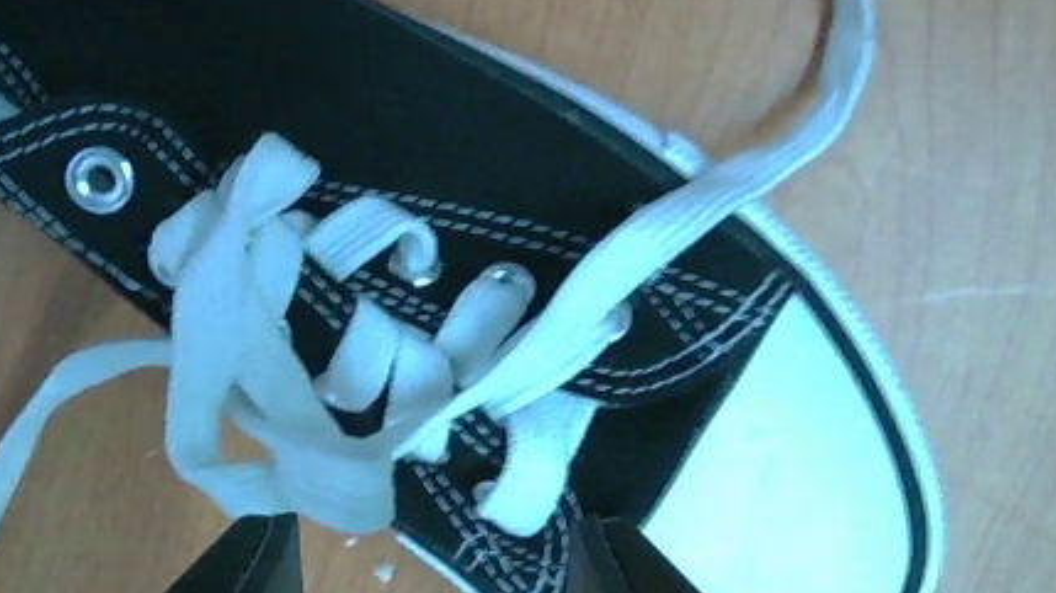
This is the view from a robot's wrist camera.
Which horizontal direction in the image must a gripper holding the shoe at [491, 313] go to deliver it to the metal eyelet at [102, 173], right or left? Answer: left
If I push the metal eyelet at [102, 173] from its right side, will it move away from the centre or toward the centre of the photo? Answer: away from the centre
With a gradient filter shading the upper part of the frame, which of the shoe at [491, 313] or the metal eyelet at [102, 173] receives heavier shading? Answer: the metal eyelet
